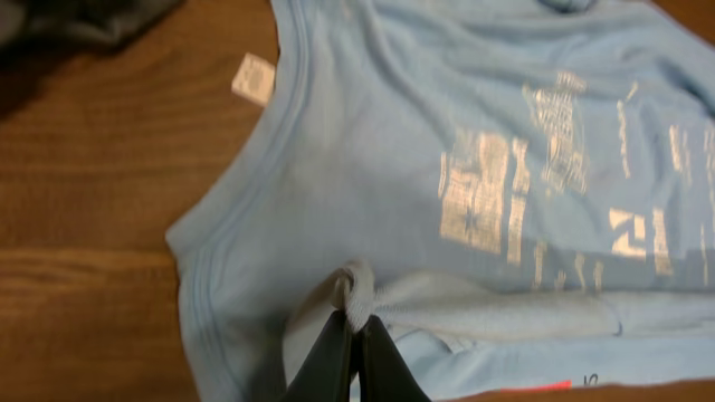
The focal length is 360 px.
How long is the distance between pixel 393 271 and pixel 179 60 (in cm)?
18.9

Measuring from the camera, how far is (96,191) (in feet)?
0.651

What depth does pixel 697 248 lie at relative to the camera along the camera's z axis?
32.8cm

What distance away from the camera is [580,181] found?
11.79 inches

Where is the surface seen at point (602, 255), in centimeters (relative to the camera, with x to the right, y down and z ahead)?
(20.0, 4.4, 29.5)

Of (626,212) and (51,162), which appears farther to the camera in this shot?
(626,212)

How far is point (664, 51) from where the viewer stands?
35.6 centimetres

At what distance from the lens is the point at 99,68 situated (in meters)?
0.208

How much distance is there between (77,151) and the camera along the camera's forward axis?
0.652 ft

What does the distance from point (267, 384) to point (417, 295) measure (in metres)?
0.106

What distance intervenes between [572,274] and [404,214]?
0.148 metres

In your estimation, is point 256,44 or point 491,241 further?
point 491,241

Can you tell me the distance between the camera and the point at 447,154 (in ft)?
0.870

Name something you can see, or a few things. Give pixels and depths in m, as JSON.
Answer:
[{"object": "ribbed collar", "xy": [241, 168], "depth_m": 0.222}]

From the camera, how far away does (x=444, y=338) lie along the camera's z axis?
23.9 cm

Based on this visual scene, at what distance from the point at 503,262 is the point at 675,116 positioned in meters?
0.252

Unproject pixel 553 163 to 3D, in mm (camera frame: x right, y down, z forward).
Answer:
(159, -31, 294)
